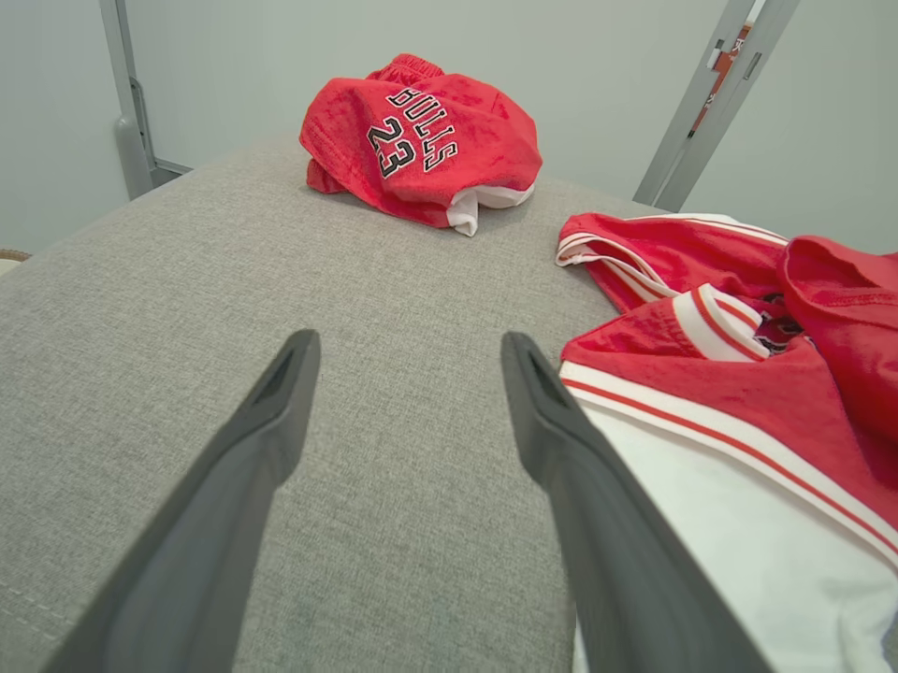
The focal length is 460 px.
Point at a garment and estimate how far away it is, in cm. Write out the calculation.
Pixel: (419, 138)
Edge pixels: (311, 105), (535, 178)
Size in the image = sqrt((535 - 311)^2 + (178 - 105)^2) = 236 px
Real size ≈ 16.9 cm
Distance from the camera = focal length * real size / size in the image = 460 * 16.9 / 236 = 32.9 cm
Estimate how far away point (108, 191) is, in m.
0.734
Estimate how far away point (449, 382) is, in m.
0.225
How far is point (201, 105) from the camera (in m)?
0.893
